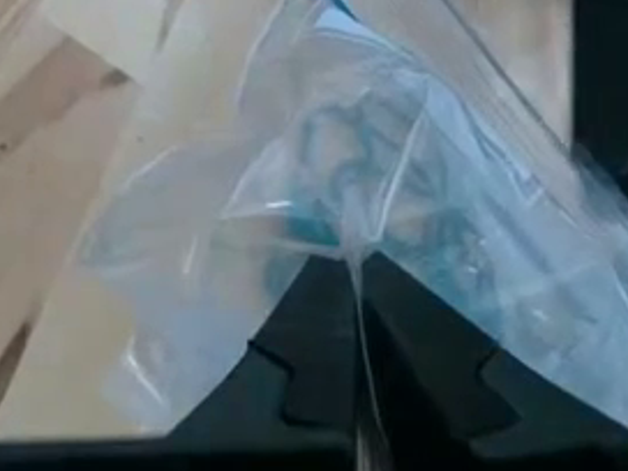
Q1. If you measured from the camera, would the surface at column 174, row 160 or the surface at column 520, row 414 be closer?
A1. the surface at column 520, row 414

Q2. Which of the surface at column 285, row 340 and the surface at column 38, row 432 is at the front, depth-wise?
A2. the surface at column 285, row 340

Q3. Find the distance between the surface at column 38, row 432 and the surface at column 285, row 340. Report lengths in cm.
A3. around 13.7cm

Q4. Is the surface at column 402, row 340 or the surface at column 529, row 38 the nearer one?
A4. the surface at column 402, row 340

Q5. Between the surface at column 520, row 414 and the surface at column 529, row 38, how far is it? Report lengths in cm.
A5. around 48.9cm

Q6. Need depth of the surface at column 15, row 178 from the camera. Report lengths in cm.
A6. around 21.1cm

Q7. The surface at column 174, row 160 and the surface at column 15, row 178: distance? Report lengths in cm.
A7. around 5.9cm

